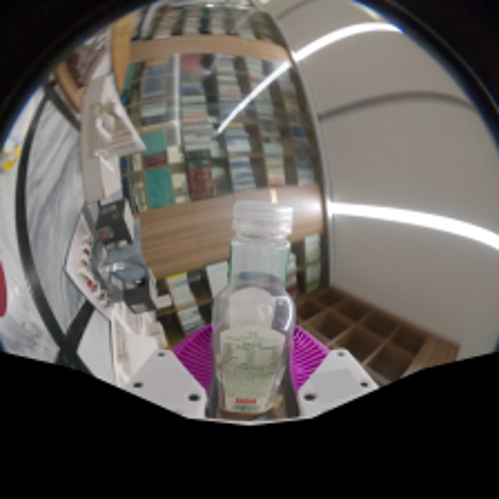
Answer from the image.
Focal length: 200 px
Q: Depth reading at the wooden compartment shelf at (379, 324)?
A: 227.8 cm
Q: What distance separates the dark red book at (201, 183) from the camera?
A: 204.4 cm
